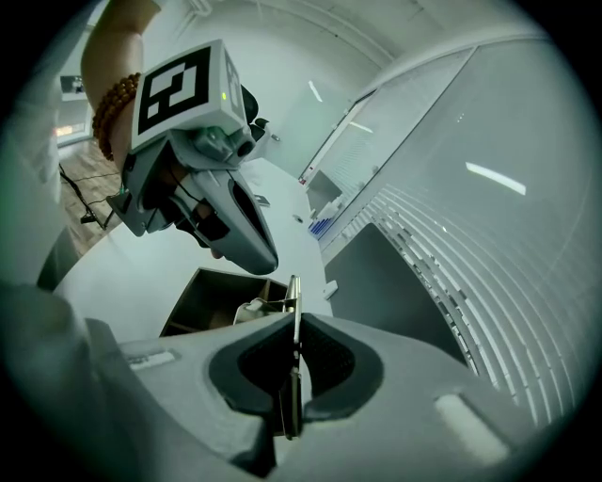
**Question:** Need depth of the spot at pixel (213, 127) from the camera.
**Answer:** 0.077 meters

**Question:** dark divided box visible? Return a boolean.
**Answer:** True

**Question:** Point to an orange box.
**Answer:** No orange box in this image

